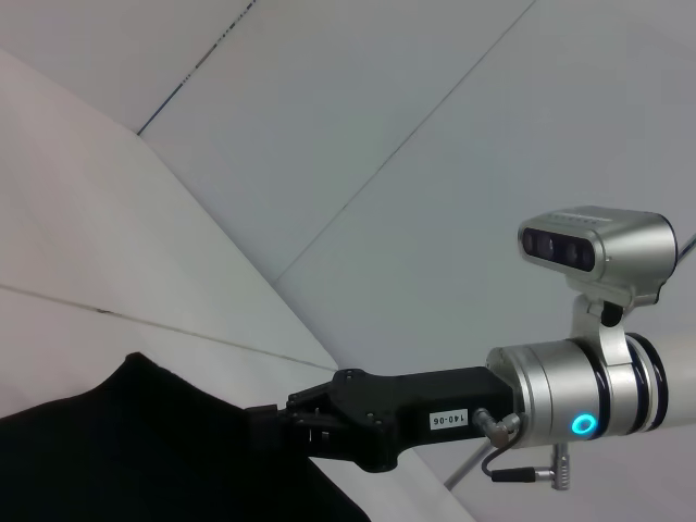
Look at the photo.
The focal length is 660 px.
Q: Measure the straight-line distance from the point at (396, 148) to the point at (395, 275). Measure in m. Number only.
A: 0.195
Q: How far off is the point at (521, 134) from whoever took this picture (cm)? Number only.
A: 92.3
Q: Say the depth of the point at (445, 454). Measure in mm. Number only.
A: 860
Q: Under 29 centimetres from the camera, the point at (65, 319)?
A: no
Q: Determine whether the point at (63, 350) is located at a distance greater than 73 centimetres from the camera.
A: no
